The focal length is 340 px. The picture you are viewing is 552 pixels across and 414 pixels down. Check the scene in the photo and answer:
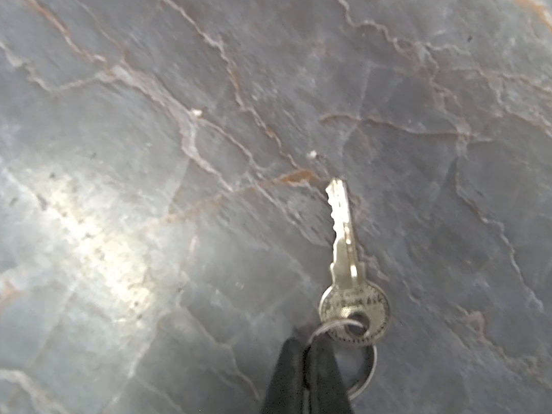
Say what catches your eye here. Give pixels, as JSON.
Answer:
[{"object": "key ring", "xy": [365, 372]}]

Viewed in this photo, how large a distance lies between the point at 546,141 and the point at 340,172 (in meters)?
0.07

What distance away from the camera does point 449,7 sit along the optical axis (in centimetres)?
9.6

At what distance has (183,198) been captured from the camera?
9.6cm

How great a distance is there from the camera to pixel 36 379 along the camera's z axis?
9.9 centimetres

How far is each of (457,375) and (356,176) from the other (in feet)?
0.21

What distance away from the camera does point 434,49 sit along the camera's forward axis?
9.7 cm

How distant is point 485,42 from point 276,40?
66mm

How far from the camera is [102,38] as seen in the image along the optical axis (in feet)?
0.30

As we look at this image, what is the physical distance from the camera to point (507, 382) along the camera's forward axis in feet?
0.36

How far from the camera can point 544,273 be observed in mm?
107

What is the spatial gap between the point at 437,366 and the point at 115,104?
0.12m

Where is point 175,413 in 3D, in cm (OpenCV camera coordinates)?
(-2.6, 5.1, 10.2)

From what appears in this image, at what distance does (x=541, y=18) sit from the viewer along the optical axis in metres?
0.10

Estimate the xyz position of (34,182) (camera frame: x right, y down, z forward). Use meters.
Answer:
(-0.061, -0.006, 0.093)
